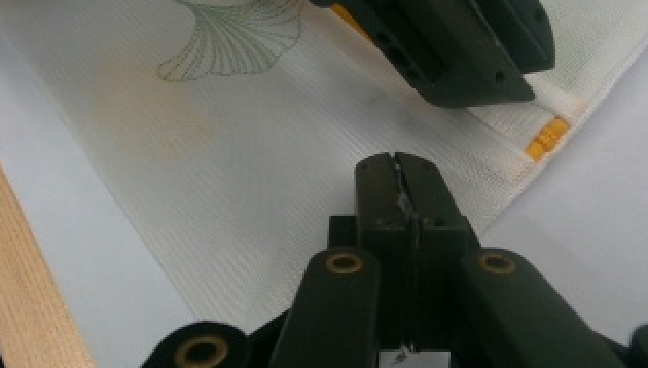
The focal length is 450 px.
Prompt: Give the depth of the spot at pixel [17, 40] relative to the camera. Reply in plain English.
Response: From where the picture was taken, the spot at pixel [17, 40] is about 6.9 in away.

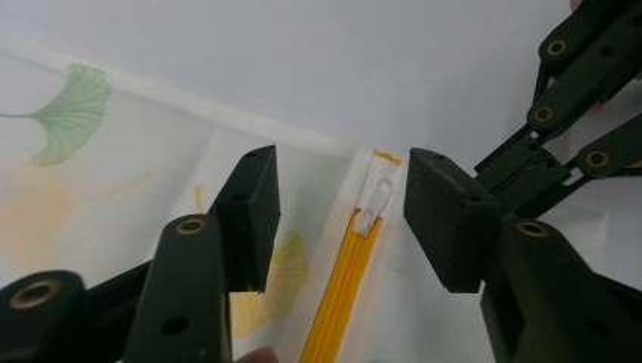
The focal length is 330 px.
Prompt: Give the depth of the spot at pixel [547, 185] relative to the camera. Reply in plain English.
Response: From where the picture was taken, the spot at pixel [547, 185] is about 4.1 in away.

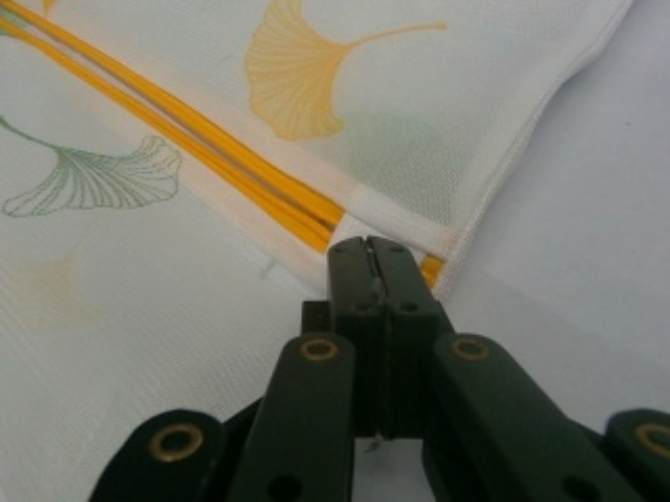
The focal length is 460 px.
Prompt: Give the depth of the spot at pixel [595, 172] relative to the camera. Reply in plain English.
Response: From where the picture was taken, the spot at pixel [595, 172] is about 4.3 in away.

